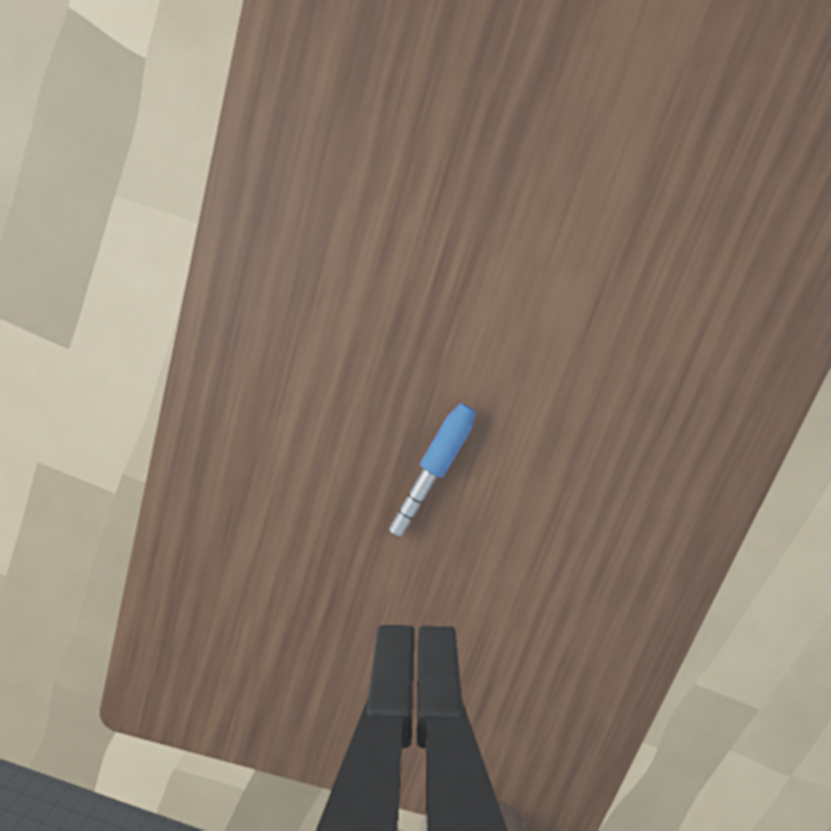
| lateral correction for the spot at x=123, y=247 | left |
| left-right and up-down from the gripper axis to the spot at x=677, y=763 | 4.6 in right, 5.7 in down |
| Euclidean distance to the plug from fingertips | 3.7 in |
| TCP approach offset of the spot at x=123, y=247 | 4.3 in |
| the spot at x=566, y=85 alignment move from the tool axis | 1.9 in right, 5.1 in up |
